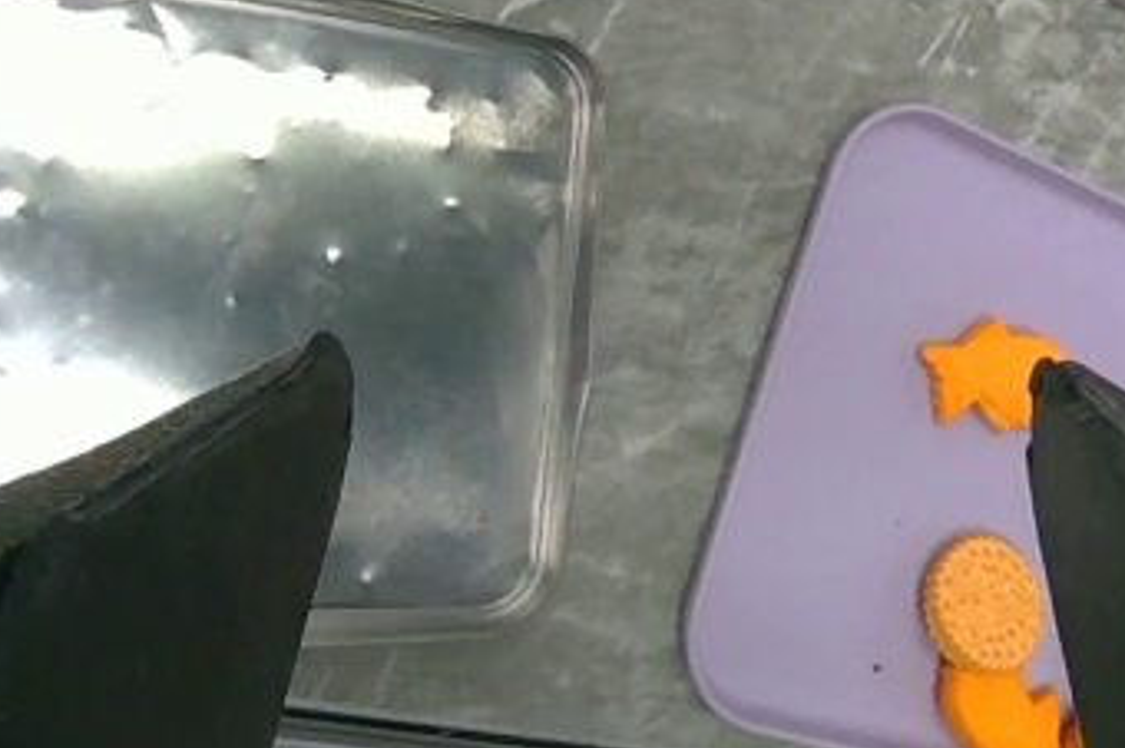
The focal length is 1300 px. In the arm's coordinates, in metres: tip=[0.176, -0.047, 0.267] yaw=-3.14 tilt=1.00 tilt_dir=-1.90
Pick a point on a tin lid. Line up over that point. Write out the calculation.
Tin lid: at (229, 286)
Where the gripper would land: (328, 316)
Offset right in the picture ~ -0.027 m
Offset up in the picture ~ 0.009 m
Picture right, in the arm's axes = (cos(yaw), sin(yaw)) = (cos(-3.14), sin(-3.14)) = (-1.000, -0.002)
Picture up, in the arm's axes = (-sin(yaw), cos(yaw)) = (0.002, -1.000)
Move = offset right * picture right + offset up * picture up = -0.027 * (-1.000, -0.002) + 0.009 * (0.002, -1.000) = (0.027, -0.009) m
Target = tip + move = (0.176, -0.047) + (0.027, -0.009) = (0.203, -0.056) m
Distance to move = sqrt(0.027**2 + (-0.009)**2) = 0.028 m
Lined up to begin with (within 0.02 m)? 0.028 >= 0.02, so no
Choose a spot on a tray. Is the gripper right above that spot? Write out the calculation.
Tray: at (842, 382)
Where the gripper would land: (328, 316)
Offset right in the picture ~ 0.173 m
Offset up in the picture ~ -0.022 m
Picture right, in the arm's axes = (cos(yaw), sin(yaw)) = (cos(-3.14), sin(-3.14)) = (-1.000, -0.002)
Picture up, in the arm's axes = (-sin(yaw), cos(yaw)) = (0.002, -1.000)
Move = offset right * picture right + offset up * picture up = 0.173 * (-1.000, -0.002) + (-0.022) * (0.002, -1.000) = (-0.173, 0.022) m
Target = tip + move = (0.176, -0.047) + (-0.173, 0.022) = (0.003, -0.025) m
Distance to move = sqrt((-0.173)**2 + 0.022**2) = 0.174 m
Lined up (within 0.02 m)? 0.174 >= 0.02, so no
